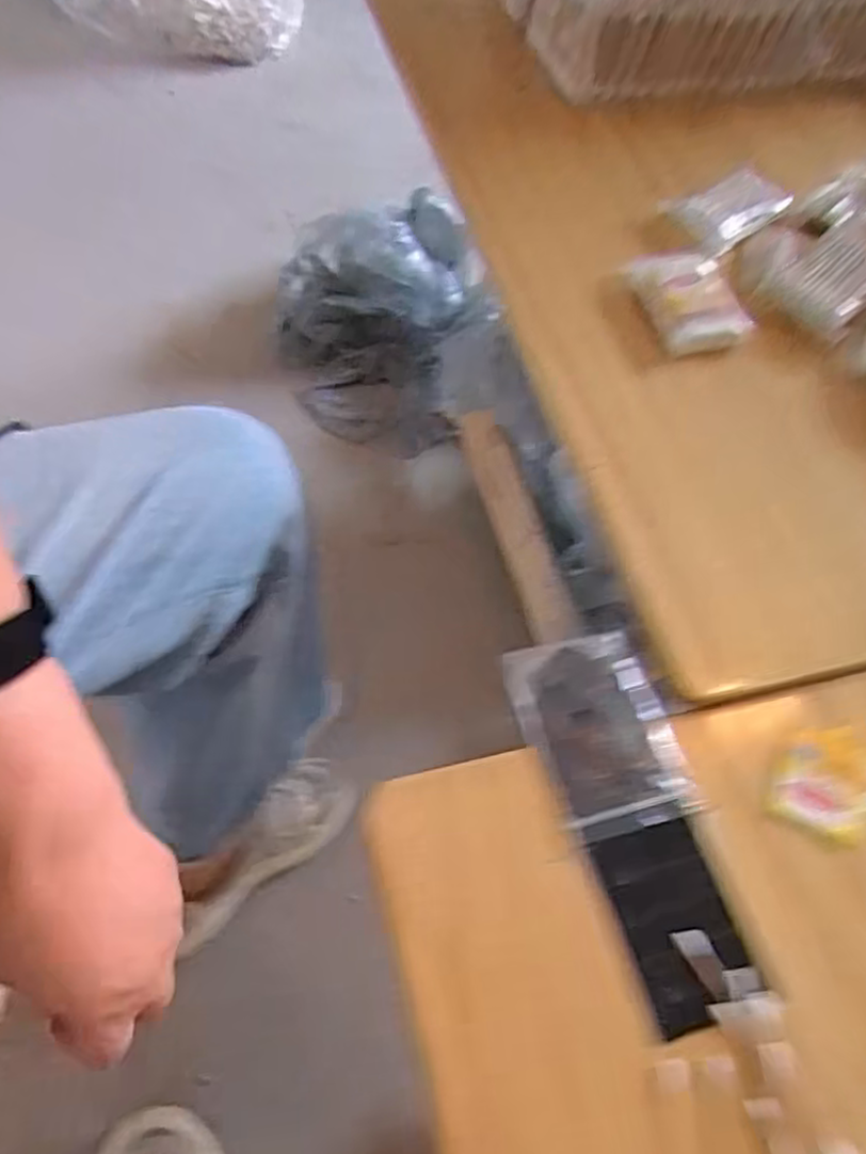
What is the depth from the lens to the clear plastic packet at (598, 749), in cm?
39.2
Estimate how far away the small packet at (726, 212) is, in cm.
59.2
